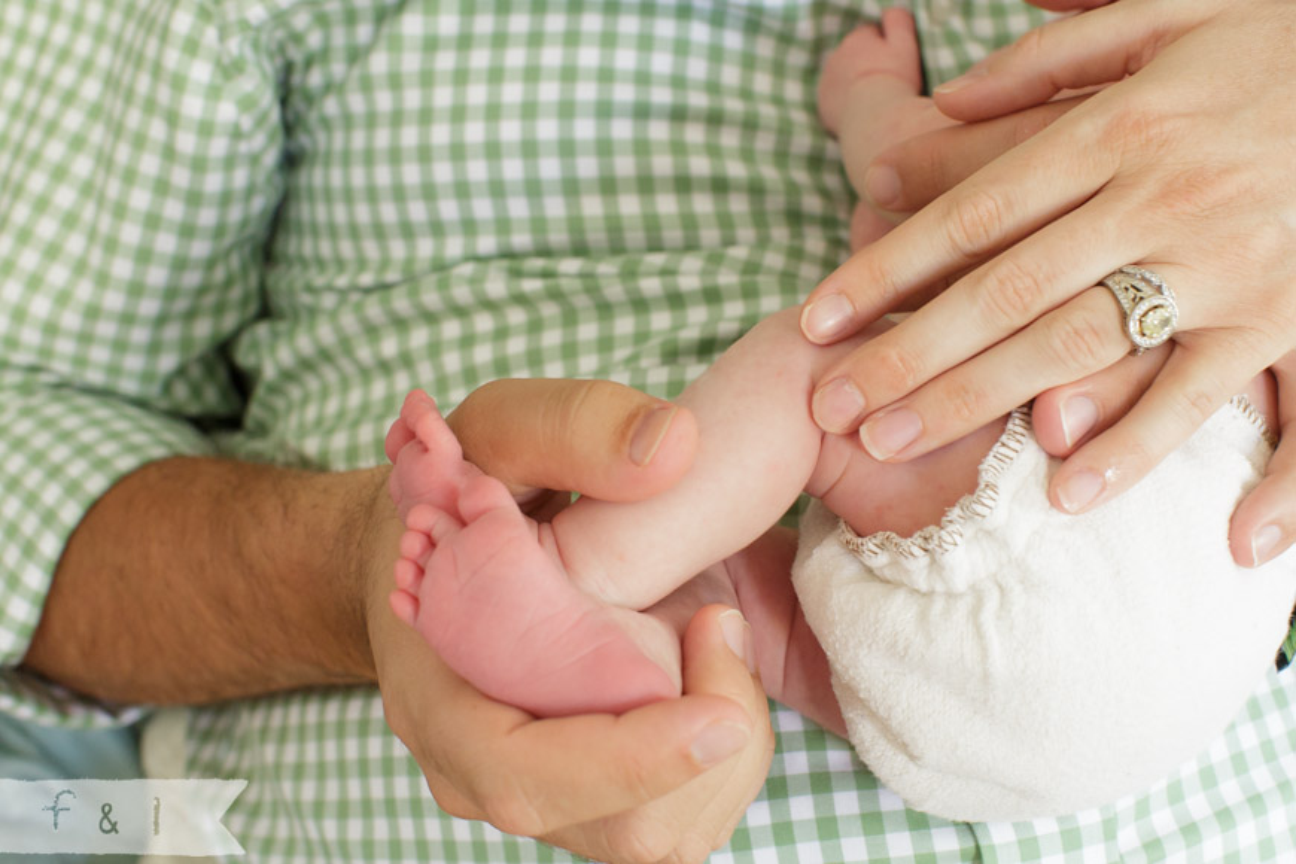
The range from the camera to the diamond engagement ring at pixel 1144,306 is 30.0 cm.
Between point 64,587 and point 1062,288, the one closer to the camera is point 1062,288.
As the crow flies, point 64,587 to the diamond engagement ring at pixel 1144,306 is 31.2 cm.
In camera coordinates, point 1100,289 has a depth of 30.5 cm.
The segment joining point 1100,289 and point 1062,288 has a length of 0.8 cm.
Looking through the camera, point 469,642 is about 27.4 cm away.
